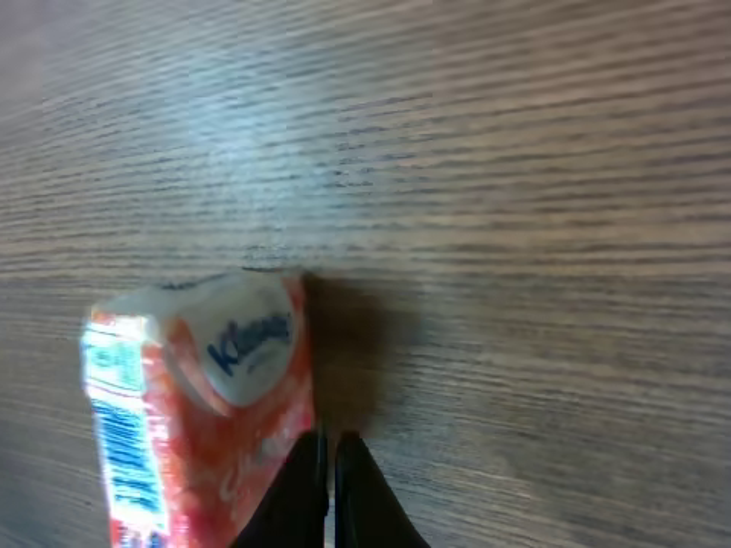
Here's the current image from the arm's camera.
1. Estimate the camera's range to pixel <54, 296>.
I'd estimate 18.2 centimeters.
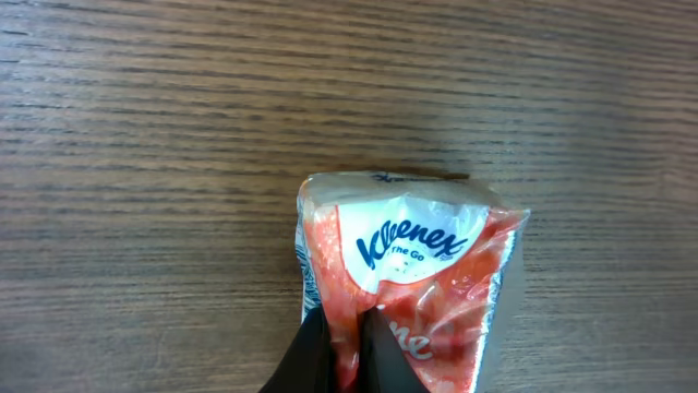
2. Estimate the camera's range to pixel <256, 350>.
I'd estimate 10.8 centimeters.
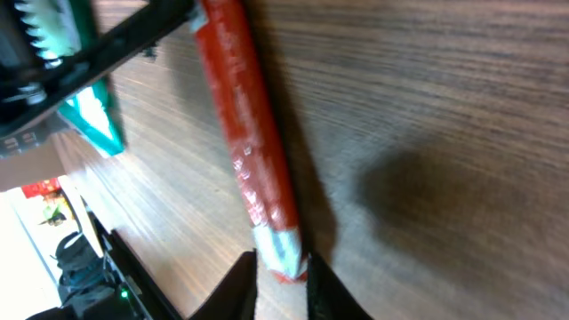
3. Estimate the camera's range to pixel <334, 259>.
I'd estimate 11.5 centimeters.
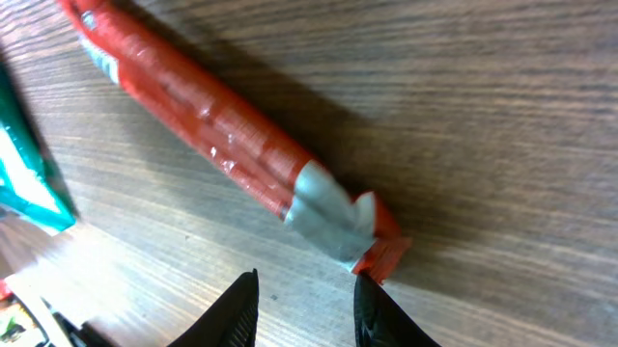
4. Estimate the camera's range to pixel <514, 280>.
I'd estimate 7.6 centimeters.
